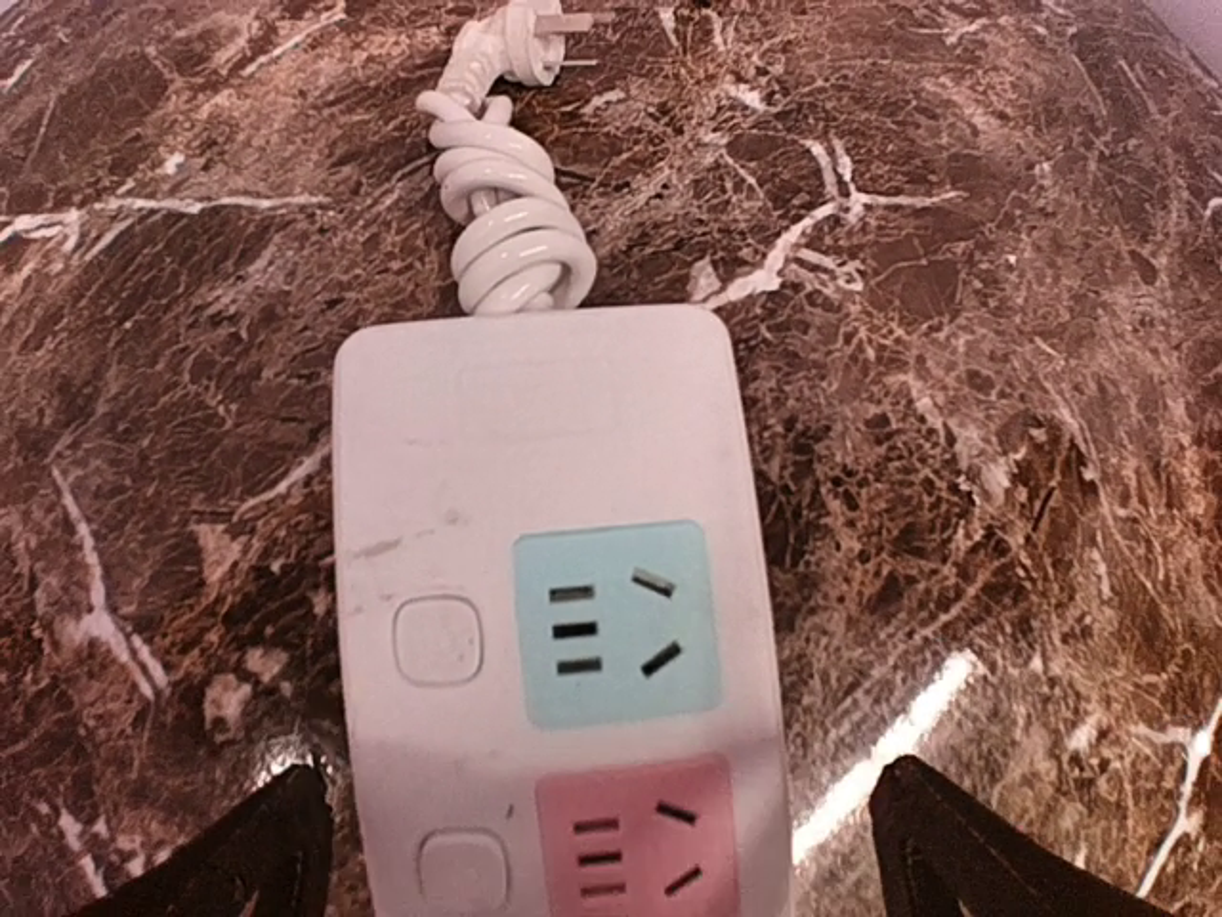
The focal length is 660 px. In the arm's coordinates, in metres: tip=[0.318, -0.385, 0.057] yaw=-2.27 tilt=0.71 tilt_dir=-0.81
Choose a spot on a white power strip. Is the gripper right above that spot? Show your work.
White power strip: at (558, 654)
Spot straight below the gripper: (604, 794)
Gap right in the image: about -0.007 m
Gap up in the image: about 0.025 m
Image right, in the arm's axes = (cos(yaw), sin(yaw)) = (cos(-2.27), sin(-2.27)) = (-0.644, -0.765)
Image up, in the arm's axes = (-sin(yaw), cos(yaw)) = (0.765, -0.644)
Move = gap right * image right + gap up * image up = -0.007 * (-0.644, -0.765) + 0.025 * (0.765, -0.644) = (0.024, -0.011) m
Target = tip + move = (0.318, -0.385) + (0.024, -0.011) = (0.342, -0.396) m
Distance to move = sqrt(0.024^2 + (-0.011)^2) = 0.026 m
Lined up (within 0.02 m)? 0.026 >= 0.02, so no
